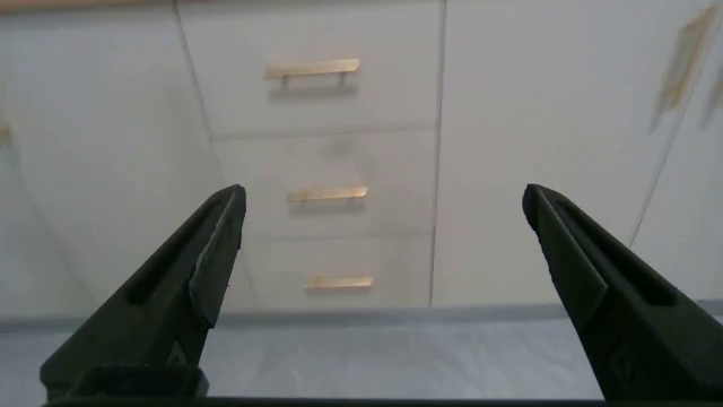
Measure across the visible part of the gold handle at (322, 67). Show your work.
True size: about 16.2 cm
Edges: (265, 72), (359, 65)
Size in pixels = sqrt((359 - 265)^2 + (72 - 65)^2) = 94 px
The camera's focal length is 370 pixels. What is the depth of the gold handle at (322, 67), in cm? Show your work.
Distance = focal length * true size / size in pixels = 370 * 16.2 / 94 = 63.8 cm
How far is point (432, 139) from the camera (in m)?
0.714
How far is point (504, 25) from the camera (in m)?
0.607
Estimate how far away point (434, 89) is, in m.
0.662
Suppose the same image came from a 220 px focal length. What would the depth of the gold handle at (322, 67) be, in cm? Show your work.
Distance = focal length * true size / size in pixels = 220 * 16.2 / 94 = 37.9 cm
